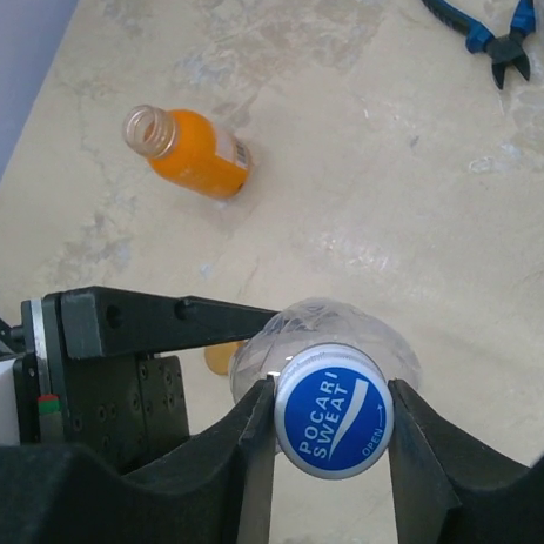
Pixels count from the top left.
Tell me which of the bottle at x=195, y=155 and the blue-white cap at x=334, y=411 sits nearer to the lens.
The blue-white cap, I think.
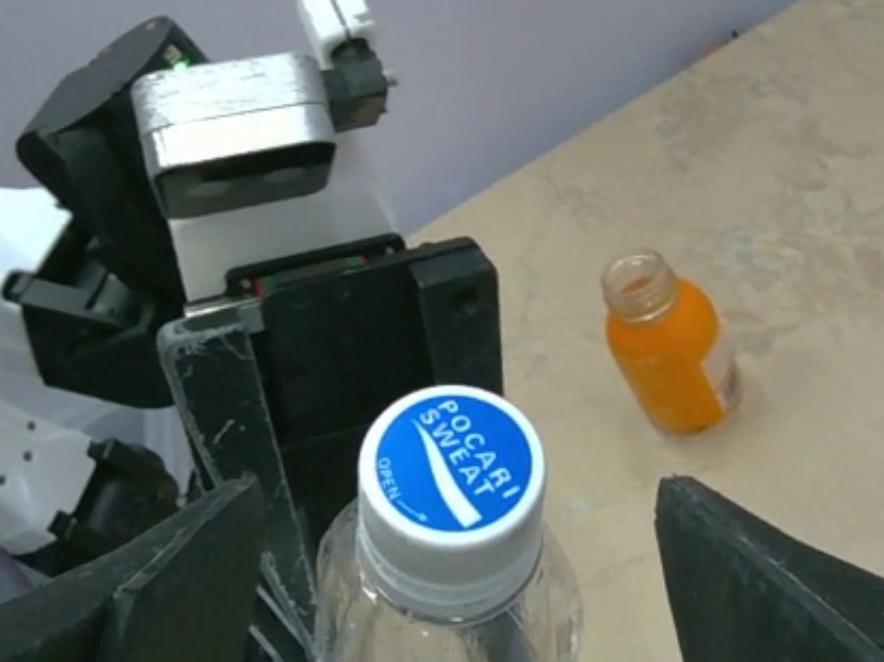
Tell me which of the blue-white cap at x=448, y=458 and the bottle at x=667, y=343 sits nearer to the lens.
The blue-white cap, I think.
